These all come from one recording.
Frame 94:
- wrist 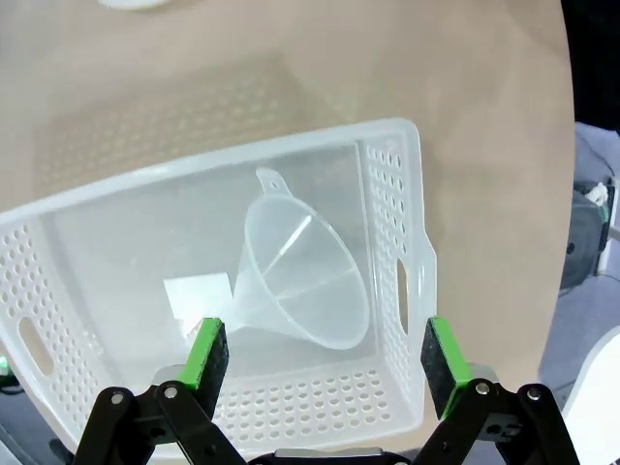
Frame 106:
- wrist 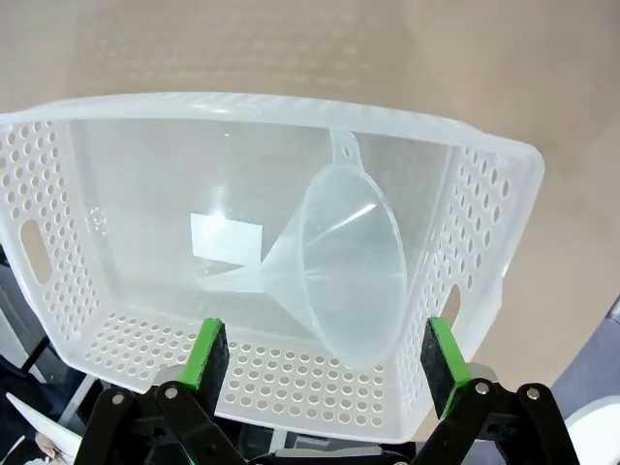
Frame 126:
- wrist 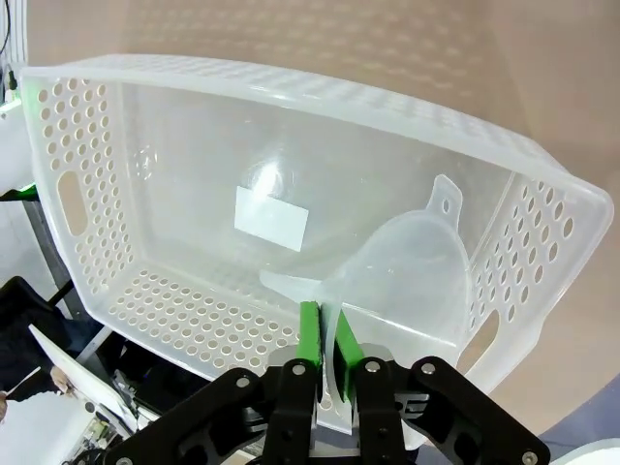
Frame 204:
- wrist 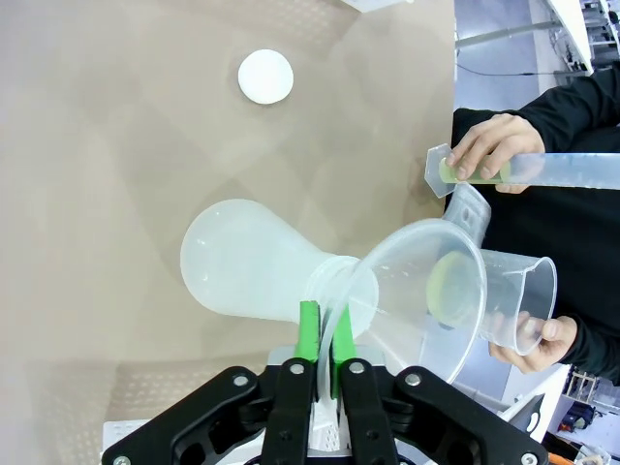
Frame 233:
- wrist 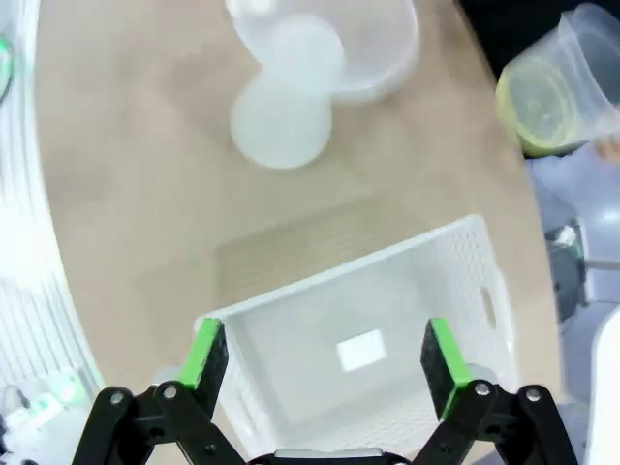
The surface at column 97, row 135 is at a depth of 33 cm.
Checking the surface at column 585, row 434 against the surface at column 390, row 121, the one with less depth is the surface at column 390, row 121.
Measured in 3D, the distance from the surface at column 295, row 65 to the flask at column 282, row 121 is 17 cm.
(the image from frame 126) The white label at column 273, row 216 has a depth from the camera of 23 cm.
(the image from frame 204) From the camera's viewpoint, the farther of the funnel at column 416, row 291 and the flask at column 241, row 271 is the flask.
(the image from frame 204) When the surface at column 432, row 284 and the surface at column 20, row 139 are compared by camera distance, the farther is the surface at column 20, row 139.
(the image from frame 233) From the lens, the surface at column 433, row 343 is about 12 cm away.
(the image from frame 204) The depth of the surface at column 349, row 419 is 8 cm.
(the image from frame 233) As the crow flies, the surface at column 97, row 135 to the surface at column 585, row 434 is 131 cm.
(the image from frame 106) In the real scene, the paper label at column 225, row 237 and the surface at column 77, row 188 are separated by 13 cm, point to point.
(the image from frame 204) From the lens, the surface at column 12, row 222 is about 21 cm away.
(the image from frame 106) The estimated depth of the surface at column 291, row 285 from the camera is 25 cm.
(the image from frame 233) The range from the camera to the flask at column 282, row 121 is 36 cm.
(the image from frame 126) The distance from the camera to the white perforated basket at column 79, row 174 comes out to 19 cm.
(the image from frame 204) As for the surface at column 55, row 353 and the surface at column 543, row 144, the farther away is the surface at column 543, row 144.
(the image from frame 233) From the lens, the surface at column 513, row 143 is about 42 cm away.
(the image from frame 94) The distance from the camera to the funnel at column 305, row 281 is 26 cm.
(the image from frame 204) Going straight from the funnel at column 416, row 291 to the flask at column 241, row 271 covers 19 cm.
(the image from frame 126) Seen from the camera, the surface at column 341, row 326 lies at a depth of 13 cm.
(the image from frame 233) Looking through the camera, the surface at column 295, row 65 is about 20 cm away.
